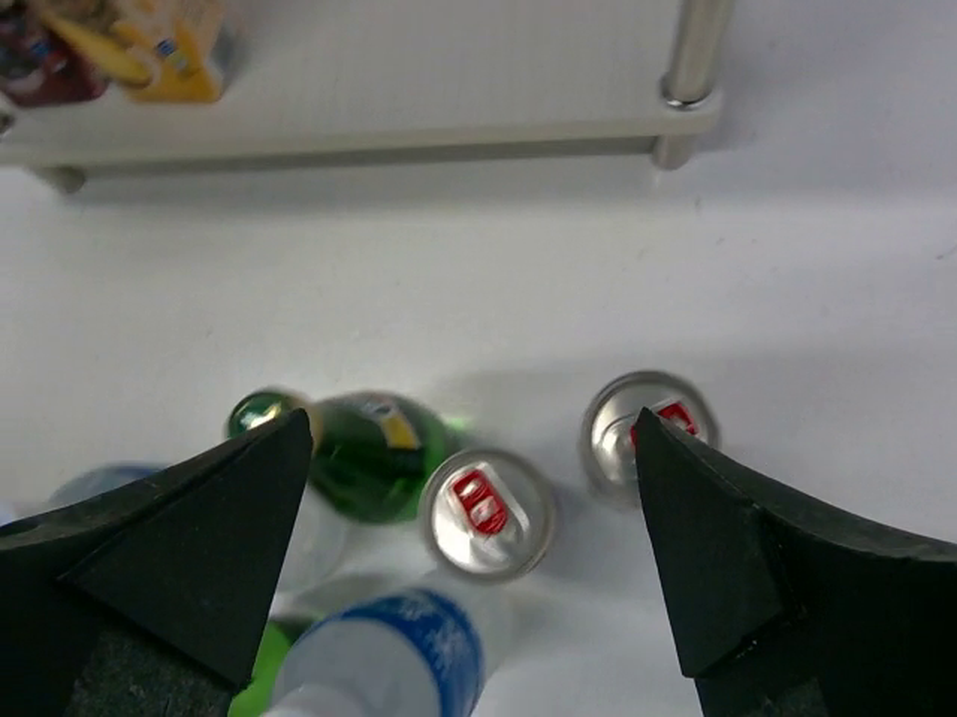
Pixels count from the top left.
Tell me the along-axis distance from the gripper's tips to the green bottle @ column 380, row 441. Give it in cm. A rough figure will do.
5 cm
